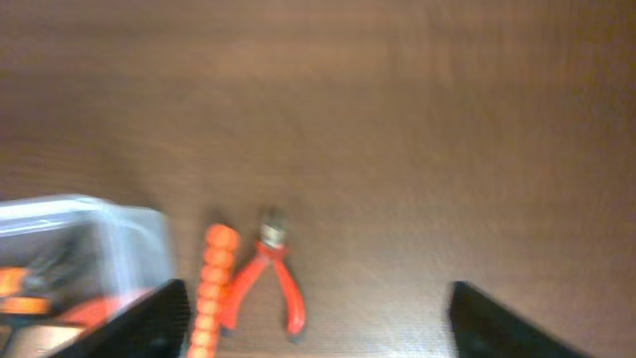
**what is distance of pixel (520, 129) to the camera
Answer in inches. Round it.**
Roughly 12 inches.

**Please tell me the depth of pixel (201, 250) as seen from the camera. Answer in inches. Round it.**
The camera is 11 inches from pixel (201, 250).

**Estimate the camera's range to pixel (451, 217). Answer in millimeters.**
Approximately 290 millimeters.

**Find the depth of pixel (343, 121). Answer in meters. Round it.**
0.29 meters.

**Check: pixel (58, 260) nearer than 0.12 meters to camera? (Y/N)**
N

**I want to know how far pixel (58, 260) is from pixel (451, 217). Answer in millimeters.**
About 340 millimeters, straight-line.

